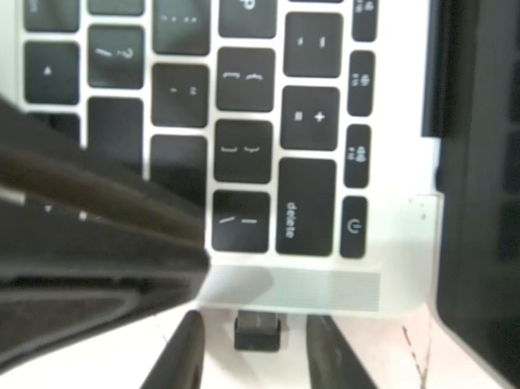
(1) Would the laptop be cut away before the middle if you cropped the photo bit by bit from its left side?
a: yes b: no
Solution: b
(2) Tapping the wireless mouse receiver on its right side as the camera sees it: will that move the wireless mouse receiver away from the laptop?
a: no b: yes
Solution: b
